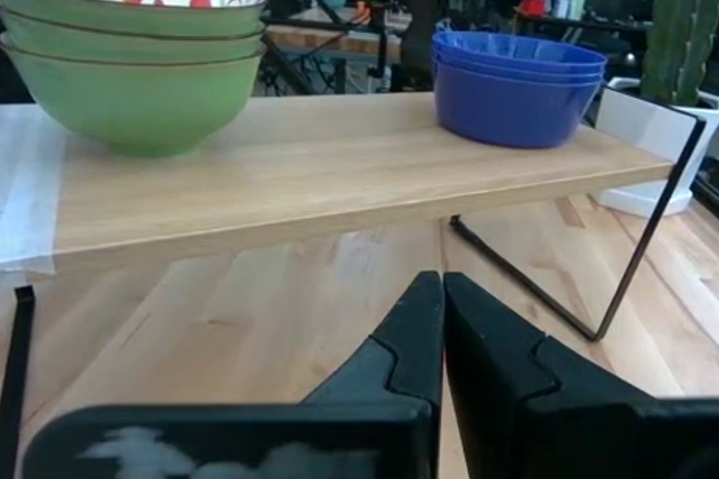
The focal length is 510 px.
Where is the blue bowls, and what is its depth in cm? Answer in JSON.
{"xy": [521, 89], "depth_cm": 30.1}
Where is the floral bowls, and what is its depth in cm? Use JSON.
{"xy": [127, 61], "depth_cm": 21.4}
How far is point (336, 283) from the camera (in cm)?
42.6
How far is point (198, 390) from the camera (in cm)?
30.8
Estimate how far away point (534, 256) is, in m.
0.497
